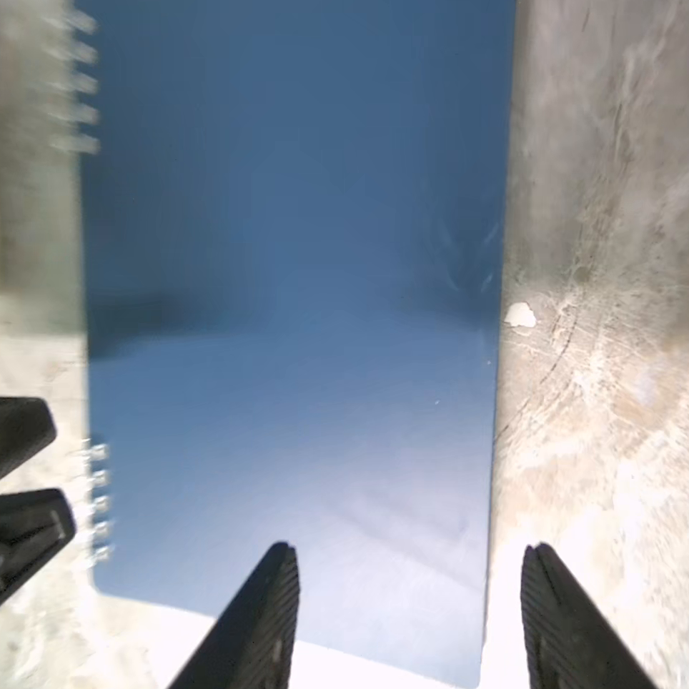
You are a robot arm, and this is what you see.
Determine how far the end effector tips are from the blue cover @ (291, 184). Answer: 11 cm, roughly.
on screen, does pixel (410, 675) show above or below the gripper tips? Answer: In the picture, pixel (410, 675) is below the gripper tips.
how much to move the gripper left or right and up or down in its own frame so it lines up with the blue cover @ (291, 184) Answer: Shift 4 cm to the left and 5 cm up.
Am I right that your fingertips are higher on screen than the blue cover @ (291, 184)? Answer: No.
